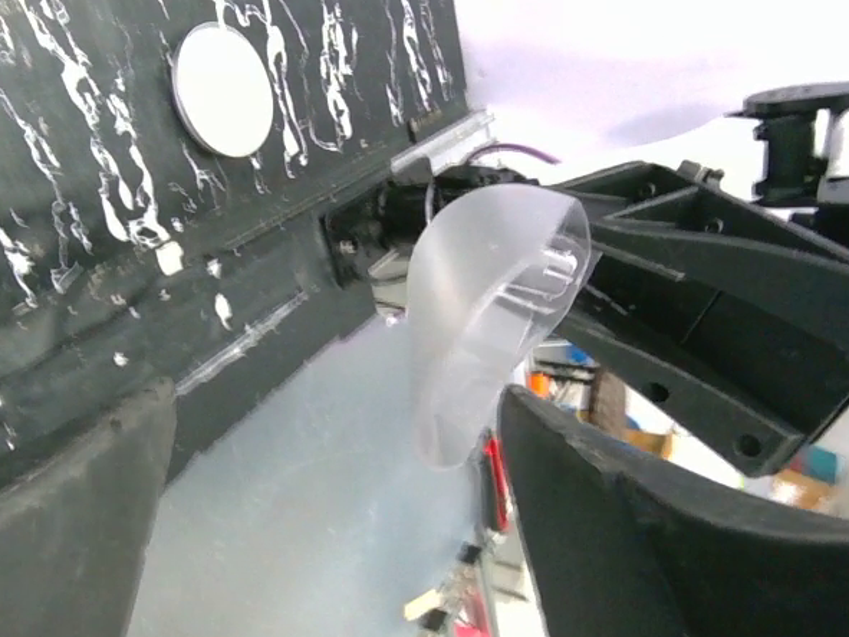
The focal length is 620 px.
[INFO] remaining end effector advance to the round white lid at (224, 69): 330 millimeters
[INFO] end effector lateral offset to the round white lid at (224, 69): left: 80 millimeters
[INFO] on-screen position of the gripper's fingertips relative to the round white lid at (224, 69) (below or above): below
